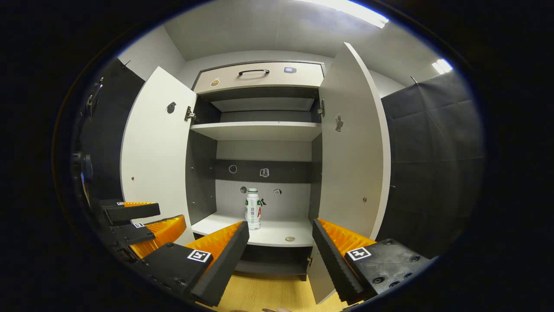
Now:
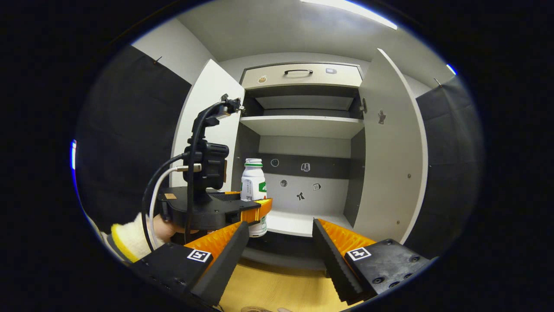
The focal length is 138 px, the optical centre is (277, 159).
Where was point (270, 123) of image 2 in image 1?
[224, 129]
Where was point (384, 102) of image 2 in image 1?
[346, 103]
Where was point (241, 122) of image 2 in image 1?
[192, 130]
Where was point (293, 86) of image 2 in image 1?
[247, 88]
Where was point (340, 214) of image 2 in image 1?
[305, 218]
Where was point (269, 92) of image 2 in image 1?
[224, 95]
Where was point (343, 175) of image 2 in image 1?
[304, 179]
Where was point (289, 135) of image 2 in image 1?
[246, 140]
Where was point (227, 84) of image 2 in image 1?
[175, 91]
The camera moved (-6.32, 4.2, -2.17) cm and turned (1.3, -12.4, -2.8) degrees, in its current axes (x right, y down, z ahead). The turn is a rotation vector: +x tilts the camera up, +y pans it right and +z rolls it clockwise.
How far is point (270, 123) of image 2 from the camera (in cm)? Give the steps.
In image 1: (224, 129)
Lens distortion: too large to triangulate
Depth ≈ 54.4 cm
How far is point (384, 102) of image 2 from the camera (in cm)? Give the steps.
In image 1: (346, 103)
Lens distortion: too large to triangulate
Depth ≈ 22.9 cm
